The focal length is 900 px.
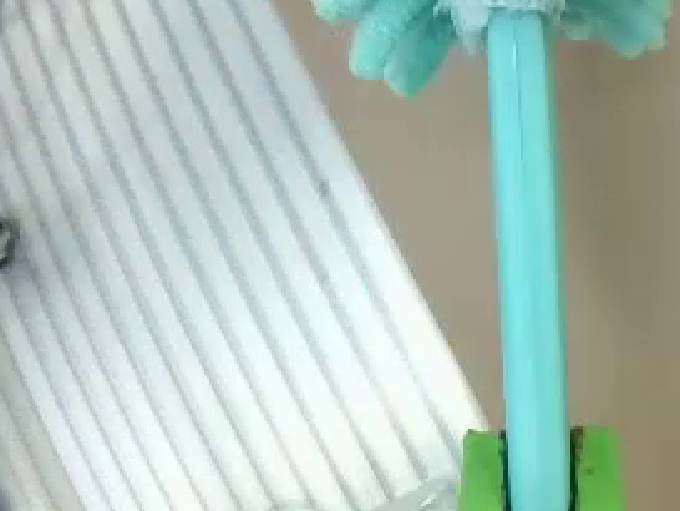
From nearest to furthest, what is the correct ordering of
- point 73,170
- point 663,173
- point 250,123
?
point 663,173
point 250,123
point 73,170

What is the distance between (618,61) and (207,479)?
45.4cm

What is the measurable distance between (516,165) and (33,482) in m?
0.73

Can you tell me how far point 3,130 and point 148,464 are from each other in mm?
312

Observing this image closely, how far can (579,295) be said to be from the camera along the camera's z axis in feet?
1.43

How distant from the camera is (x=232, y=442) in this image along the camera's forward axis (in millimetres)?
679

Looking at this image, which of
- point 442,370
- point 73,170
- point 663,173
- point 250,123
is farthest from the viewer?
point 73,170

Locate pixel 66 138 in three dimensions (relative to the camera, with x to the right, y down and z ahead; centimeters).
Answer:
(-23.1, -9.5, 72.5)

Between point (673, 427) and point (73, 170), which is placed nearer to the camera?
point (673, 427)

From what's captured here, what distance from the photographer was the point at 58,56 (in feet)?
2.38

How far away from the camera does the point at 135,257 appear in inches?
27.69

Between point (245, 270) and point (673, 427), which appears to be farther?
point (245, 270)

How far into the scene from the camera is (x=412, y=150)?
466 millimetres

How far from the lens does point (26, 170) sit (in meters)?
0.74

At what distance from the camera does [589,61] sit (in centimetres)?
42.7

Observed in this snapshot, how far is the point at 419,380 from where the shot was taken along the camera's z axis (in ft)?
2.03

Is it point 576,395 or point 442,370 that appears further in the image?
point 442,370

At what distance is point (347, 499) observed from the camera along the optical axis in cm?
64.5

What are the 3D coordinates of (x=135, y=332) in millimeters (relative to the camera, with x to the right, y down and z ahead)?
(-165, 62, 708)

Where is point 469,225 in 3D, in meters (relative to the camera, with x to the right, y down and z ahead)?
(0.066, -0.015, 0.456)

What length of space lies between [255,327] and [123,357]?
126 mm

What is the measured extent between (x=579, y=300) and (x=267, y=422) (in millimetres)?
306

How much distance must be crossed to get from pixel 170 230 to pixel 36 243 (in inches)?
5.52
